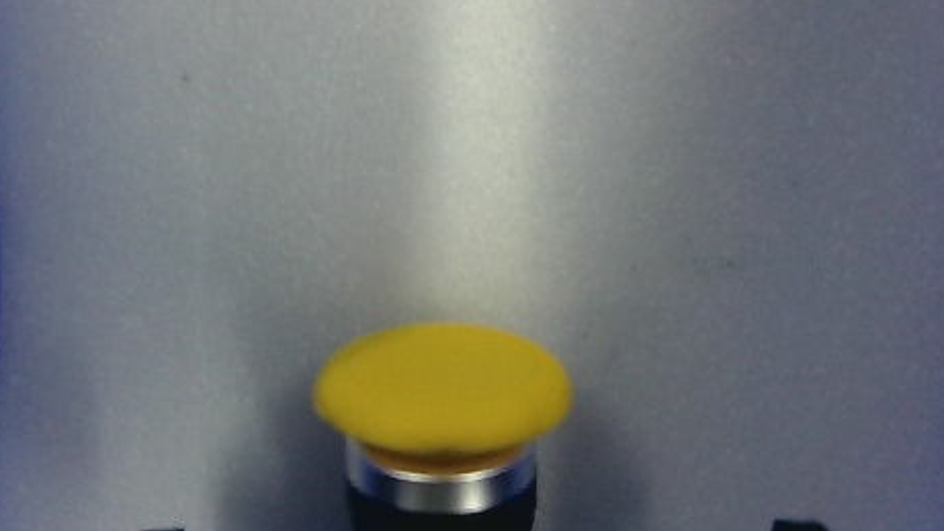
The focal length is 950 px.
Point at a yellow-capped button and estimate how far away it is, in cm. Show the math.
Position in the image: (437, 390)
Edge pixels: (316, 391), (570, 391)
Size in pixels = 570 − 316 = 254 px
Physical size ≈ 4.3 cm
Depth = focal length × physical size / size in pixels = 950 × 4.3 / 254 = 16.1 cm
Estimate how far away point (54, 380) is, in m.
0.17
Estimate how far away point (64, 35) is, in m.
0.16
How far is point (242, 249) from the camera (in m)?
0.16
